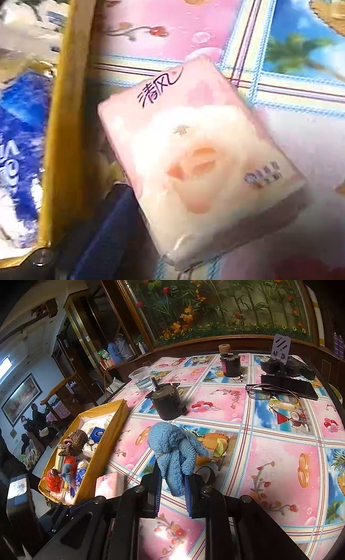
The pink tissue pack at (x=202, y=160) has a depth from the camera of 12 centimeters.
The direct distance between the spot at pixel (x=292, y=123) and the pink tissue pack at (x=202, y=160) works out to 5 centimeters.
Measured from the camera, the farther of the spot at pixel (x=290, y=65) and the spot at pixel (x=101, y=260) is the spot at pixel (x=290, y=65).
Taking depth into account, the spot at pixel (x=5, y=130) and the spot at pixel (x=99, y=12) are 13 centimeters apart.
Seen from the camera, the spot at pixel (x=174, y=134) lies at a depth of 12 centimeters.
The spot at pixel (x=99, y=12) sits 22 centimeters from the camera.
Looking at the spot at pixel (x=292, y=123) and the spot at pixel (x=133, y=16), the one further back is the spot at pixel (x=133, y=16).
